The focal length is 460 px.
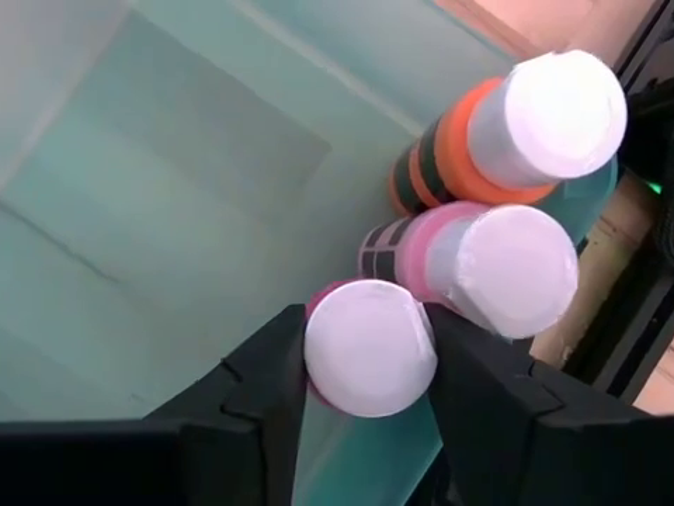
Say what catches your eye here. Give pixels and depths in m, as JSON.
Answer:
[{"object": "white-capped pink plastic paint bottle", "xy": [369, 349], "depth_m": 0.089}, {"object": "flat green rectangular tray", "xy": [94, 211], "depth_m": 0.178}]

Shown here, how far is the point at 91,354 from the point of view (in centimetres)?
17.9

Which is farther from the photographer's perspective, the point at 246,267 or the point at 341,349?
the point at 246,267

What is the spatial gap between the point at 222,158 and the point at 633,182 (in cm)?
17.7

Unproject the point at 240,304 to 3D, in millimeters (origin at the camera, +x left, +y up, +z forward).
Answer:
(39, -21, 185)

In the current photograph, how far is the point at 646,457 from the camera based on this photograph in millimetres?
42

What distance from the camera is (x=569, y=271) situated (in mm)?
95

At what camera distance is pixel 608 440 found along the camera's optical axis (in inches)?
1.84

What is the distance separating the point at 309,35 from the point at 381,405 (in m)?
0.155

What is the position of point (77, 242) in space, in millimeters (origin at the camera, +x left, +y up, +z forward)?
(102, 4, 178)

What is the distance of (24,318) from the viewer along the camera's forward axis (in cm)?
17.6

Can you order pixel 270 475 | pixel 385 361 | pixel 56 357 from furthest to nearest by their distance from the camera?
pixel 56 357
pixel 385 361
pixel 270 475

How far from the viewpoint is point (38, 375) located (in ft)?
0.580

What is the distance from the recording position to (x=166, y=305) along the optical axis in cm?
18.2

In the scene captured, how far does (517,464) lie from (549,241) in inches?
1.88

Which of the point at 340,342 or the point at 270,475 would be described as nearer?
the point at 270,475

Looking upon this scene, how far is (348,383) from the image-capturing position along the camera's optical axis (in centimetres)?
8.9

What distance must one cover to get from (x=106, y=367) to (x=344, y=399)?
5.15 inches
